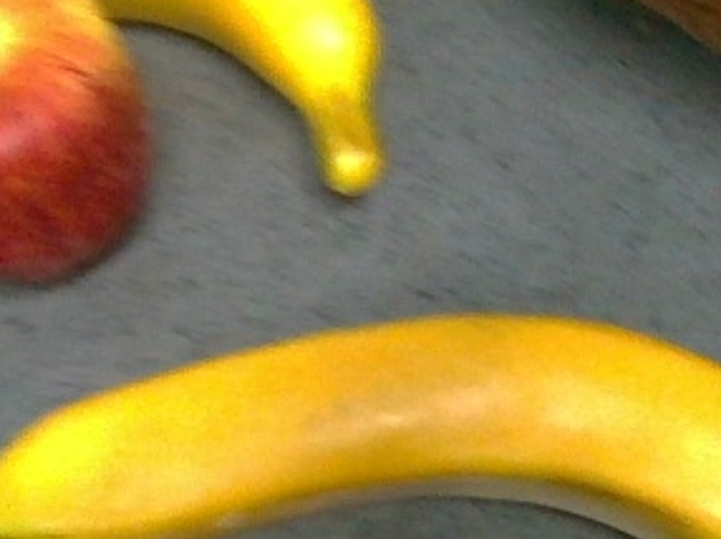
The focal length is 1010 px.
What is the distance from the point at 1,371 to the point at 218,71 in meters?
0.107

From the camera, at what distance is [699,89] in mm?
293

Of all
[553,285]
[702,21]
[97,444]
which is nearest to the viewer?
[97,444]

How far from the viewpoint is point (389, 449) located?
196 millimetres

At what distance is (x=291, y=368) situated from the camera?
0.200m

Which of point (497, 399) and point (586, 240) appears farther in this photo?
point (586, 240)

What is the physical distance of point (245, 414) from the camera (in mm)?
194

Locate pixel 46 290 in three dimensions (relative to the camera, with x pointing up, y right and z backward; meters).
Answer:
(-0.005, -0.078, -0.244)

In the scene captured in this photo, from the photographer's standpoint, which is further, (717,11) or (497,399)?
(717,11)

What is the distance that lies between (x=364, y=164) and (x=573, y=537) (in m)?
0.097

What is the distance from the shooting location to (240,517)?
194 millimetres

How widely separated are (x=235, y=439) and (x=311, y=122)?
97mm

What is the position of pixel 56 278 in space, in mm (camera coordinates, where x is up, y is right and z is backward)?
(-2, -77, -247)

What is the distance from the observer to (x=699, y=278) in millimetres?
261

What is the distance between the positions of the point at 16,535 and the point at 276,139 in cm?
13.0

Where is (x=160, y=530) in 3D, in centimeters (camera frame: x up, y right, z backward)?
(-5.0, -3.8, -18.9)

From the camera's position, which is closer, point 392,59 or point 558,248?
point 558,248

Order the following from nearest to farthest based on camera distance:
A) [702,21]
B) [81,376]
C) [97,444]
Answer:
[97,444], [81,376], [702,21]

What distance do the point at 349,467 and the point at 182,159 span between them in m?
0.110

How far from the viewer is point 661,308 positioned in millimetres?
255

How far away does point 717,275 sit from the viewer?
0.262 meters

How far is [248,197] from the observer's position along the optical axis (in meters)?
0.263

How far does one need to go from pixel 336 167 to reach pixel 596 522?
10.0 centimetres
